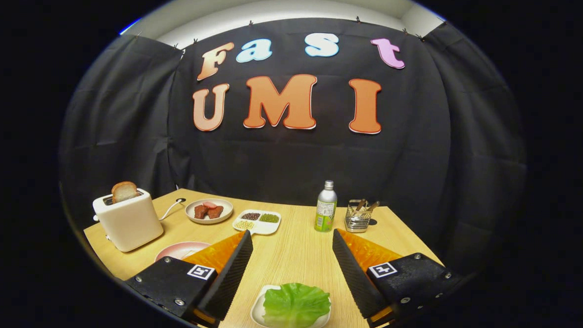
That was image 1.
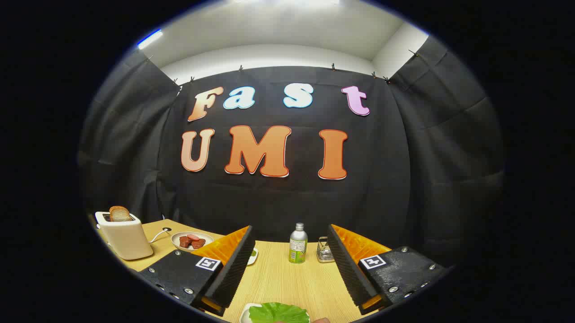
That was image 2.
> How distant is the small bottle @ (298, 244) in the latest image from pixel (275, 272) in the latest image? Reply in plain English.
Approximately 0.148 m.
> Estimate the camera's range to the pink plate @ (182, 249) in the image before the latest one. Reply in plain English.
0.304 m or so.
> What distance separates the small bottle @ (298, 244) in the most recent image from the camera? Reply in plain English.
Close to 0.447 m.
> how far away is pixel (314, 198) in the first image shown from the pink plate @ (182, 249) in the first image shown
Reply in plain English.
approx 0.672 m
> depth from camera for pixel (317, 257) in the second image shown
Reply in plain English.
It's roughly 0.476 m from the lens.
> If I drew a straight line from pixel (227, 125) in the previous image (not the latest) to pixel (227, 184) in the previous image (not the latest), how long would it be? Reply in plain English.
approx 0.410 m
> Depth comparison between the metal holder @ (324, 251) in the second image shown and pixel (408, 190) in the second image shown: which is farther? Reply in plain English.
My answer is pixel (408, 190) in the second image shown.
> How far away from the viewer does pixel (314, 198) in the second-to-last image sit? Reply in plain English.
0.831 m or so.
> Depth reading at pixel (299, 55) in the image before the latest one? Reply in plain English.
Around 0.707 m.
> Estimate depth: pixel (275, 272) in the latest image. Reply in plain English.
The camera is 0.367 m from pixel (275, 272) in the latest image.
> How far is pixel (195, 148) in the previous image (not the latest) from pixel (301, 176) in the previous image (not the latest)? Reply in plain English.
Looks like 0.752 m.
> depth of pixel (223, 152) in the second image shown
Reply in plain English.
Somewhere near 0.848 m.
